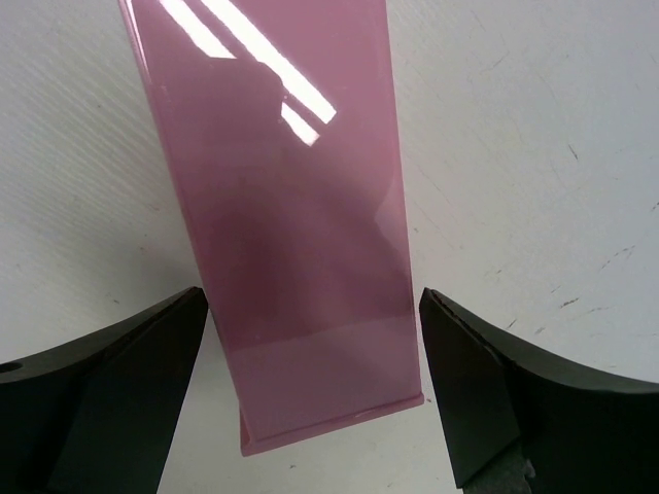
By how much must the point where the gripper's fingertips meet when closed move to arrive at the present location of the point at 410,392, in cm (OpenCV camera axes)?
(3.9, 4.0, 1.5)

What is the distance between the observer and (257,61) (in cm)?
11.3

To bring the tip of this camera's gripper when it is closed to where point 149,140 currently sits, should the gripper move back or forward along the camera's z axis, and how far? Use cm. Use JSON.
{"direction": "forward", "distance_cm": 2.8}

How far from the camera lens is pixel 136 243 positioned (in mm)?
192

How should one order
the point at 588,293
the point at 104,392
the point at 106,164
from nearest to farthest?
the point at 104,392 < the point at 106,164 < the point at 588,293

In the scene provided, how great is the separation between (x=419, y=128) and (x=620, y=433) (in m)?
0.171

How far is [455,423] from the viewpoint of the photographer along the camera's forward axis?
0.363 feet

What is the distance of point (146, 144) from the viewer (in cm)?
17.8

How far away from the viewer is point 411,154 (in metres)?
0.203

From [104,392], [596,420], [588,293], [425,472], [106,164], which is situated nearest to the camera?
[596,420]

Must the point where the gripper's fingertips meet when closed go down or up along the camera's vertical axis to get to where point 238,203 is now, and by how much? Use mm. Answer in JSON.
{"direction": "up", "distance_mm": 32}

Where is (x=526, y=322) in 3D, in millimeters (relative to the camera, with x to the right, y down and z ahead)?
(126, 45, 257)

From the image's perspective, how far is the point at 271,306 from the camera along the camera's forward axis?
13.7cm

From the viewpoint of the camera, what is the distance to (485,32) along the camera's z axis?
0.190 m

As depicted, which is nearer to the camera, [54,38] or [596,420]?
[596,420]

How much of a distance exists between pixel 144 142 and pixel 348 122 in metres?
0.102

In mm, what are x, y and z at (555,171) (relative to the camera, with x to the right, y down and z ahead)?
(126, -46, 223)

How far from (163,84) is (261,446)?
131mm

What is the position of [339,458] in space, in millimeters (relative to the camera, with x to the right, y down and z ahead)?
(6, 136, 266)

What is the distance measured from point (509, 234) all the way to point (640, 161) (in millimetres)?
89

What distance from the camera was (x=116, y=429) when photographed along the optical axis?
0.088 m

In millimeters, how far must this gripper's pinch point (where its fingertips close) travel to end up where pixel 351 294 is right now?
15

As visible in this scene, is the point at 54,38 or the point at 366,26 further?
the point at 54,38

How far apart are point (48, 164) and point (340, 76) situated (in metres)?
0.136

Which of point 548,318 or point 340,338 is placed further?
point 548,318

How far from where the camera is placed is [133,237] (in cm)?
19.0

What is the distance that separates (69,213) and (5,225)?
27 millimetres
